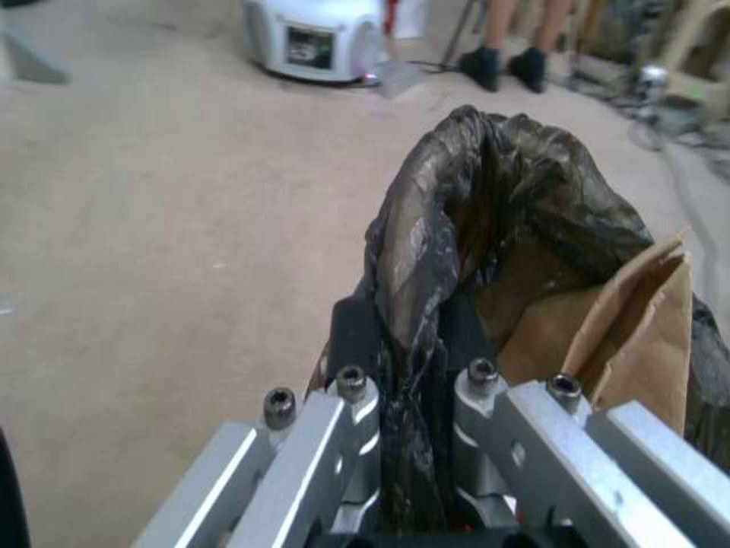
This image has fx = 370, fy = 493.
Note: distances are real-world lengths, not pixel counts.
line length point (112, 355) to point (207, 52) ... 113.6 cm
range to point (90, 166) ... 94.0 cm
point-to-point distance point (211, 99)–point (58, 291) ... 71.6 cm
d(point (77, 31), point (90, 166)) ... 78.5 cm
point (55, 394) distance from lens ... 59.2 cm
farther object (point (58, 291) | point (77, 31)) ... point (77, 31)
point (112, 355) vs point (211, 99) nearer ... point (112, 355)
